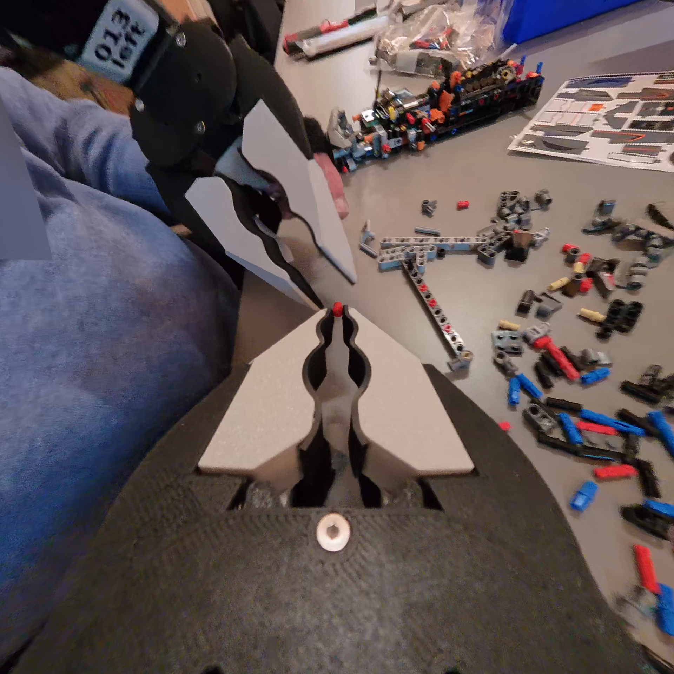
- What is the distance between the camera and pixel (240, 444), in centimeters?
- About 6.8 centimeters from the camera.
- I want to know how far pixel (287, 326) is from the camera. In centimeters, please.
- Approximately 23.6 centimeters.
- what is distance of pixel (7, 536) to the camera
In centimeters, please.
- 12.4 centimeters, roughly.
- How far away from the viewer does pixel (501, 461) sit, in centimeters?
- It's about 6.5 centimeters away.
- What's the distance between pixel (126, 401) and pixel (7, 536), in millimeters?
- ~68 millimeters
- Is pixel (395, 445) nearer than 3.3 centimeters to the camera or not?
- no
